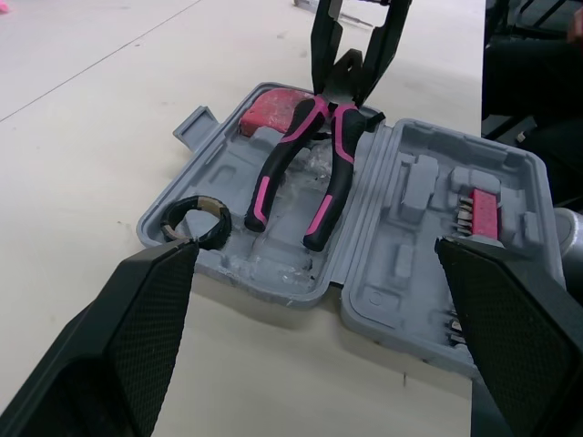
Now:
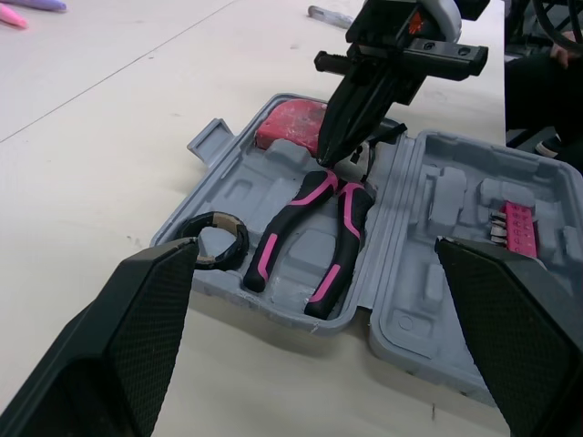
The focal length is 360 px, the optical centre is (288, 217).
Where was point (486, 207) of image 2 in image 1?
[456, 193]
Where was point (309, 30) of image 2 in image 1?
[294, 19]
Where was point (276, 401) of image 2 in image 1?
[254, 367]
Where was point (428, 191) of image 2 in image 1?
[402, 177]
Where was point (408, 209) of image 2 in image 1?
[382, 194]
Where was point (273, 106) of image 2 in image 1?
[257, 95]
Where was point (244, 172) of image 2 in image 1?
[228, 158]
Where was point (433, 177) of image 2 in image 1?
[407, 164]
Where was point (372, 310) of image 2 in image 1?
[343, 286]
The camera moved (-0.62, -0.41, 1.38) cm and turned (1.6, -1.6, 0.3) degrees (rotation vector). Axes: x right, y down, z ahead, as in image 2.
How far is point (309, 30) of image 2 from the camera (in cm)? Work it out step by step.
In image 1: (294, 19)
Lens distortion: small
With the camera's turn undone = (294, 19) rotated by (-1.6, 1.6, -0.3) degrees = (303, 32)
Parallax in x = 303 - 309 = -6 px, too small to triangulate
Estimated depth ~ 47.8 cm
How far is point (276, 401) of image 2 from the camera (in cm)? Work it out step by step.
In image 1: (254, 367)
Lens distortion: small
With the camera's turn undone = (254, 367) rotated by (-1.6, 1.6, -0.3) degrees = (265, 379)
Parallax in y = 379 - 401 = -22 px
Pixels from centre = 379 - 217 = 162 px
Depth = (focal length * move down - pixels from centre * move ahead) / parallax = (360 * (-0.41) - 162 * 1.38) / (-22) = (-147.6 - 223.56) / (-22) = -371.16 / (-22) = 16.9 cm
